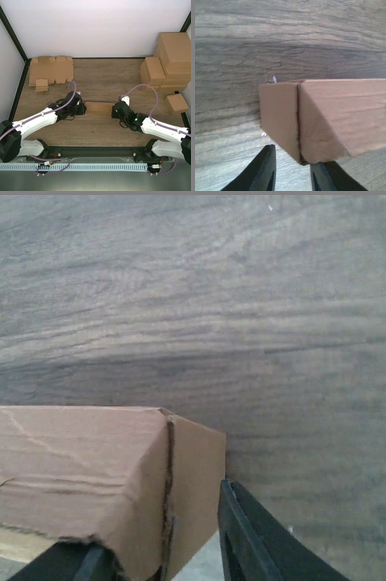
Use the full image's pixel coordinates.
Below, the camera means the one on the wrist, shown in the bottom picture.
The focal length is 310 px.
- The spot at pixel [236, 227] is how far from the camera, in cm? No need to be exact.
= 24
- From the viewpoint of this shot, is the spot at pixel [92, 388] under 10cm away?
= no
- what's the real distance the spot at pixel [347, 267] to the spot at pixel [236, 227]
Give it in cm. No need to be exact.
= 9
- Which one's nearer, the spot at pixel [224, 212] or the spot at pixel [230, 352]?
= spot at pixel [230, 352]
- Given the spot at pixel [347, 267] and the spot at pixel [245, 540], return the one farther from the camera.
= spot at pixel [347, 267]
- In the actual world, the spot at pixel [224, 212] is how far from the spot at pixel [71, 509], in cm? No need to be exact.
= 25
